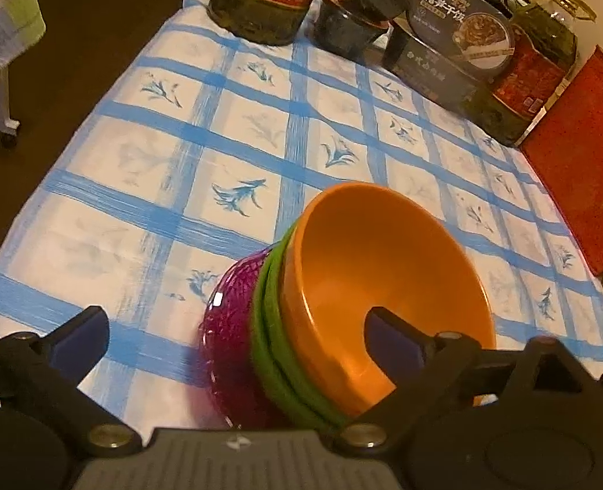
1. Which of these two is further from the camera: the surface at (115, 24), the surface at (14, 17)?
The surface at (115, 24).
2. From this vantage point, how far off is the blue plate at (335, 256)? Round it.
No blue plate visible.
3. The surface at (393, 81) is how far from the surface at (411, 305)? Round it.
Approximately 0.56 metres.
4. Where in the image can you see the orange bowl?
(381, 269)
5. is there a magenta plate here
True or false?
True.
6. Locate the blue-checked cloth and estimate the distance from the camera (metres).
(190, 141), 0.43 metres
